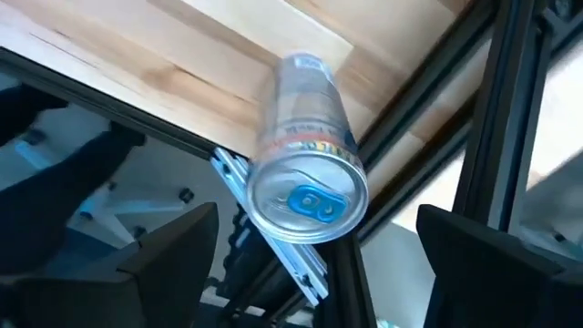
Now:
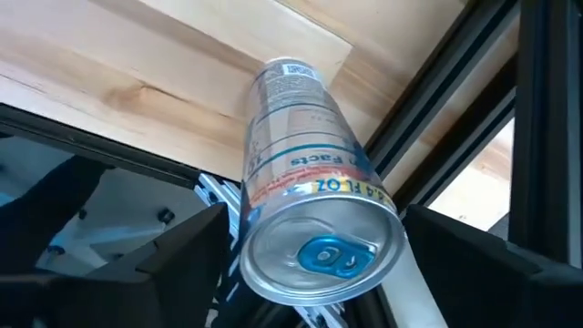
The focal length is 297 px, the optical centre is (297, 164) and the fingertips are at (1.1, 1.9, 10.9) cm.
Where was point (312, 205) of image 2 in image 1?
[299, 160]
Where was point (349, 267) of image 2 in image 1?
[327, 213]
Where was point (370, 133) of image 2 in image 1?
[367, 125]
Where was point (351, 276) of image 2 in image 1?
[328, 221]
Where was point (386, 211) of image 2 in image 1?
[354, 171]
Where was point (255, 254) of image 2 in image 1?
[256, 196]
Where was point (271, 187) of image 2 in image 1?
[271, 145]
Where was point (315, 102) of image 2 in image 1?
[317, 89]
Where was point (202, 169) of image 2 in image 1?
[219, 144]
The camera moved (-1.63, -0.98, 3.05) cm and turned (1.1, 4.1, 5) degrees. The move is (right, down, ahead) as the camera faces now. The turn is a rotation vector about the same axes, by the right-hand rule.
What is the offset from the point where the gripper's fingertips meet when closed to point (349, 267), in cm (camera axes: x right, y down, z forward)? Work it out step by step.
In image 1: (327, 213)
Lens distortion: small
With the camera's turn undone = (327, 213) rotated by (-1.1, -4.1, -5) degrees = (310, 217)
Shift in y = 217 − 267 = -50 px
Pixels from centre = 217 − 164 = 53 px
Depth = (focal length × move down − pixels from centre × move ahead) / shift = (297 × (-0.98) − 53 × 3.05) / (-50) = (-291.06 − 161.65) / (-50) = -452.71 / (-50) = 9.1 cm
Right of the camera = (x − centre x) × depth / focal length = (349 − 297) × 9.1 / 297 = 1.6 cm
Down from the camera = (y − centre y) × depth / focal length = (267 − 164) × 9.1 / 297 = 3.2 cm
Offset = (right, down, depth) − fingertips = (1.6, 3.2, 9.1) − (1.1, 1.9, 10.9) = (0.5, 1.3, -1.8) cm
If I closed now, would that point be between the fingertips? yes
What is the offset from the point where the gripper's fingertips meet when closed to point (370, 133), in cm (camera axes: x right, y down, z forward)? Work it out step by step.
In image 1: (367, 125)
Lens distortion: small
With the camera's turn undone = (367, 125) rotated by (-1.1, -4.1, -5) degrees = (341, 126)
Shift in x = 341 − 370 = -29 px
Pixels from centre = 341 − 297 = 44 px
Depth = (focal length × move right − pixels from centre × move ahead) / shift = (297 × (-1.63) − 44 × 3.05) / (-29) = (-484.11 − 134.2) / (-29) = -618.31 / (-29) = 21.3 cm
Right of the camera = (x − centre x) × depth / focal length = (370 − 297) × 21.3 / 297 = 5.2 cm
Down from the camera = (y − centre y) × depth / focal length = (133 − 164) × 21.3 / 297 = -2.2 cm
Offset = (right, down, depth) − fingertips = (5.2, -2.2, 21.3) − (1.1, 1.9, 10.9) = (4.1, -4.1, 10.4) cm
If I closed now, would that point be between the fingertips? no
